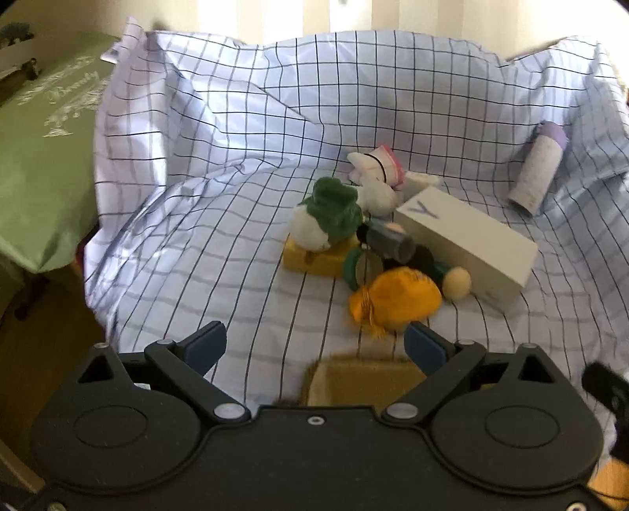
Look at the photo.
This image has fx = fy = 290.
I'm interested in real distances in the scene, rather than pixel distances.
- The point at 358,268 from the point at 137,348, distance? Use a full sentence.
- The actual distance between the point at 358,268 and the point at 137,348 is close to 0.252 m.
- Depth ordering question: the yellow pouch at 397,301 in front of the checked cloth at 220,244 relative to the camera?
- Yep.
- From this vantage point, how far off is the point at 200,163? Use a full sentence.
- The camera is separated from the point at 200,163 by 0.446 m.
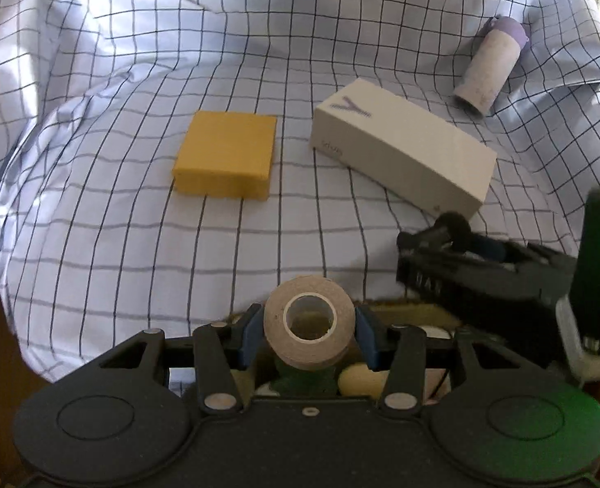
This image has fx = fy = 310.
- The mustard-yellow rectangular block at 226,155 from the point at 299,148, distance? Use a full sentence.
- The actual distance between the mustard-yellow rectangular block at 226,155 and the point at 299,148 is close to 0.088 m.
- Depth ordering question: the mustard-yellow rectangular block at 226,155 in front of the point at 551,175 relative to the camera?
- Yep.
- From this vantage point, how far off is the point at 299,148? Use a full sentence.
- The camera is separated from the point at 299,148 by 0.304 m.
